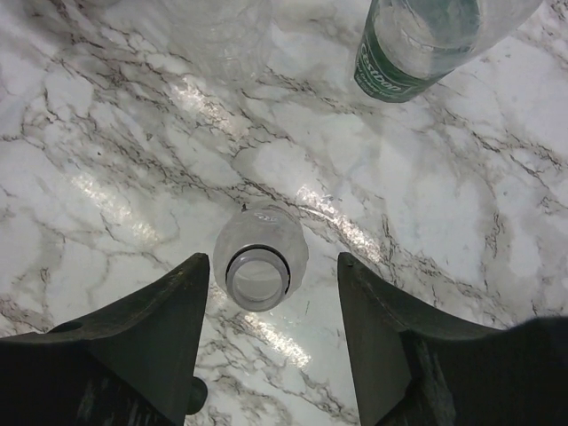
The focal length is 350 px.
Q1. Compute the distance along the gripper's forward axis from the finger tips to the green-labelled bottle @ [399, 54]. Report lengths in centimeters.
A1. That'd be 10.2 cm.

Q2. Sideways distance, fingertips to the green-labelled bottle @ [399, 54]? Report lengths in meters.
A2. Looks like 0.067 m right.

